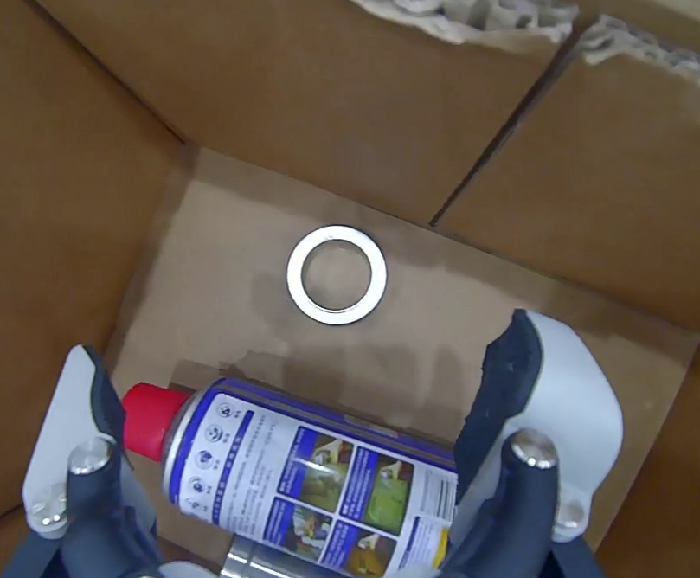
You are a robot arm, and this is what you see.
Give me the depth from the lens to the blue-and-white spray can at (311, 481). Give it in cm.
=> Close to 15.4 cm.
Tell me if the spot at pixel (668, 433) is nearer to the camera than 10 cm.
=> no
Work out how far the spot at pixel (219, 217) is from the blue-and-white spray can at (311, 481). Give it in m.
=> Best guess: 0.148 m.
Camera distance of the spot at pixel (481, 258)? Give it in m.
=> The spot at pixel (481, 258) sits about 0.221 m away.
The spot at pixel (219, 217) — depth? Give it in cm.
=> About 22.7 cm.
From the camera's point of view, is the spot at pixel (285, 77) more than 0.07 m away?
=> yes
